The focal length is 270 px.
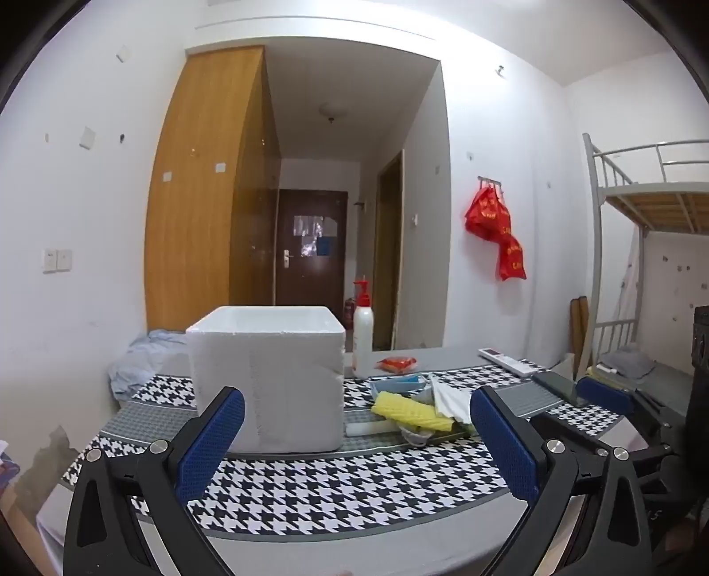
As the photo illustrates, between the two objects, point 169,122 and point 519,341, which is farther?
point 519,341

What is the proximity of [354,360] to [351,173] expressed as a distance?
394.2 cm

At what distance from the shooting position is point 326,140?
9.931 feet

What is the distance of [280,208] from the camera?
3.72 meters

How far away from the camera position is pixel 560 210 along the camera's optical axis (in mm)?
1663

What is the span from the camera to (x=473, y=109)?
1.39 meters

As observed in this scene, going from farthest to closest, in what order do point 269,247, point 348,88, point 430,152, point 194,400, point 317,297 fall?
point 317,297 → point 269,247 → point 348,88 → point 430,152 → point 194,400

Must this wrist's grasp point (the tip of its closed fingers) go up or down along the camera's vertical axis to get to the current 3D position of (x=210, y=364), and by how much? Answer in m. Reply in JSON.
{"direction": "down", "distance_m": 0.026}

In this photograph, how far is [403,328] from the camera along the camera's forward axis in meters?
2.23

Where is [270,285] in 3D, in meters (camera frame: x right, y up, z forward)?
(-1.150, 0.309, 3.521)

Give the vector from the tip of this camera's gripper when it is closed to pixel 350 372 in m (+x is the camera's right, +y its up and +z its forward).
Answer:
(-0.012, -0.105, 0.449)

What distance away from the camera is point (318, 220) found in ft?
12.66

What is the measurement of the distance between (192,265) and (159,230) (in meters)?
0.32

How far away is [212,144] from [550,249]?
2.45 meters

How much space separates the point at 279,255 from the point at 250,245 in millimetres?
1901

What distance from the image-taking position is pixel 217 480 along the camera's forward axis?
0.23 metres

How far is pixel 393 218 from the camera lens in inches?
114.09

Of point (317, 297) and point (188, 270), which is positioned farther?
point (317, 297)

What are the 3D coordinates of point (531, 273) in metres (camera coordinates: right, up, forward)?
(1.263, 0.254, 1.674)

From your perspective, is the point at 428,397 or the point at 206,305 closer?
the point at 428,397

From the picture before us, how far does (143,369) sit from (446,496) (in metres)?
1.30

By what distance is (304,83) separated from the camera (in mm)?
1742

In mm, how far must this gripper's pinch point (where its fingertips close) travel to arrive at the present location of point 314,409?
191

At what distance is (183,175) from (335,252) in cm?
284.9

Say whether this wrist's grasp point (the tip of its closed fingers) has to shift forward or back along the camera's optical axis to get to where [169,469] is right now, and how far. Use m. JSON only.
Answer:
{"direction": "back", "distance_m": 0.074}

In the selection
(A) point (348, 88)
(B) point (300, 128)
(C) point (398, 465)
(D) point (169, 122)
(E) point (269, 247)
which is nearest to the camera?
(C) point (398, 465)

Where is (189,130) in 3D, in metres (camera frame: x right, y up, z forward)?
(-1.021, 1.093, 1.171)
